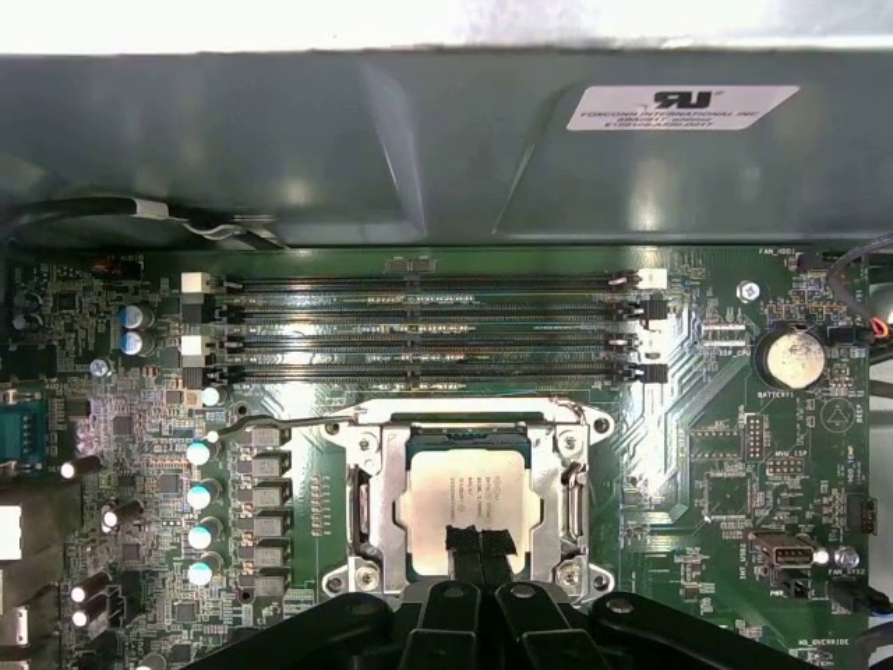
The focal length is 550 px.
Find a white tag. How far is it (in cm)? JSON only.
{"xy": [609, 108], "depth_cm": 8.4}
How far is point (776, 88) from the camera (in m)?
0.077
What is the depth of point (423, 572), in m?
0.189
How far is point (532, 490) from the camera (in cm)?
19.0
